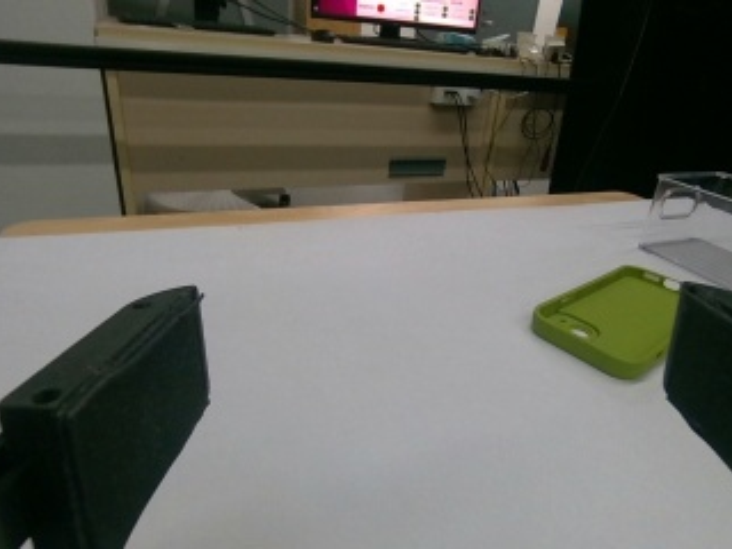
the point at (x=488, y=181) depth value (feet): 5.9
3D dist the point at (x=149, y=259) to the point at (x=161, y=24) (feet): 4.1
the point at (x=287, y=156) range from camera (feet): 4.9
